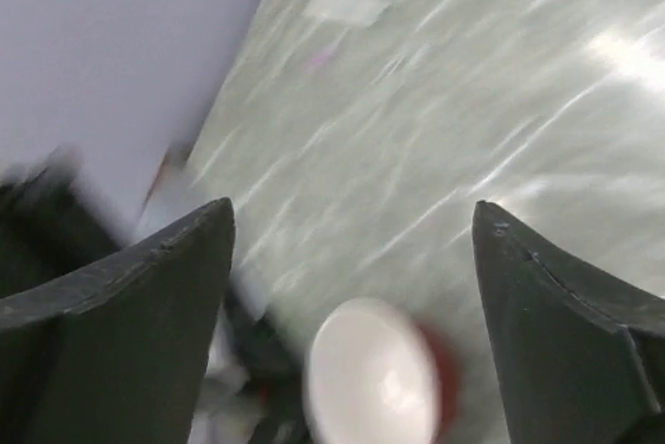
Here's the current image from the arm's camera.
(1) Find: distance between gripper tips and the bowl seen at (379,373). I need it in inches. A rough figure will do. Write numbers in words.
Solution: twelve inches
